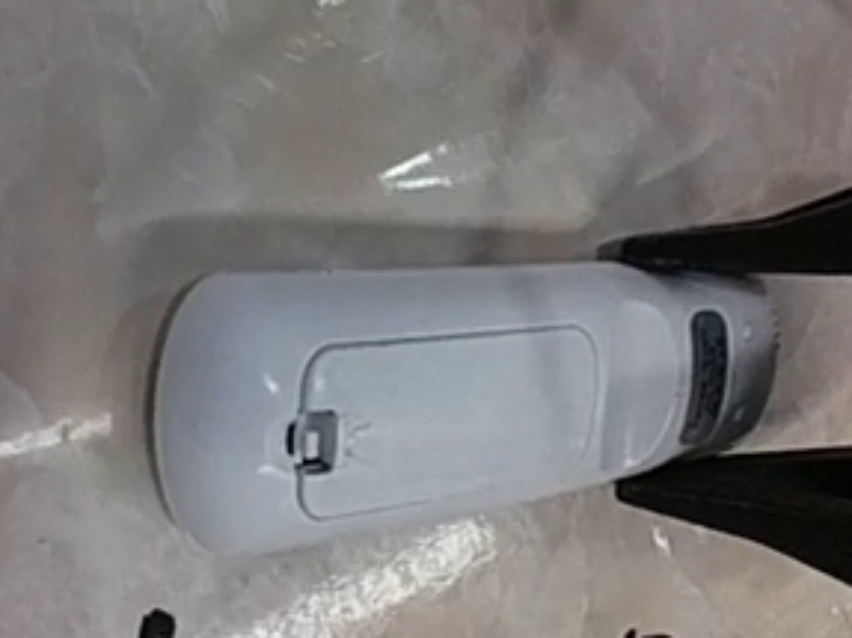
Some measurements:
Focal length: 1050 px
[request] Do you know how wide the remote seen at 440,408 is in cm? Leave out the unit.
[reply] 4.3
